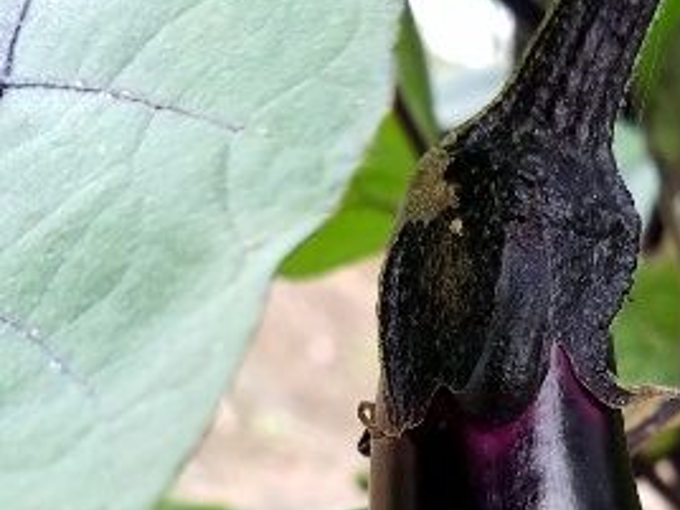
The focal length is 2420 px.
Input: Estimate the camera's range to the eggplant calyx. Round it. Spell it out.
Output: thirty-eight centimetres
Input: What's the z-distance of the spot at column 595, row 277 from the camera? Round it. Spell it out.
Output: thirty-nine centimetres
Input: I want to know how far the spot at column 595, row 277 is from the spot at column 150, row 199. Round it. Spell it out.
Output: eight centimetres
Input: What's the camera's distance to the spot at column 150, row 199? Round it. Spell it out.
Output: thirty-three centimetres
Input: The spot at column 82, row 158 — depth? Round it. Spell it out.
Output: thirty-four centimetres
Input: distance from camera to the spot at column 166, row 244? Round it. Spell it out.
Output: thirty-three centimetres
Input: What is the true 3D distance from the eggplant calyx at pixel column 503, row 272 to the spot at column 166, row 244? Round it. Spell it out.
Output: seven centimetres
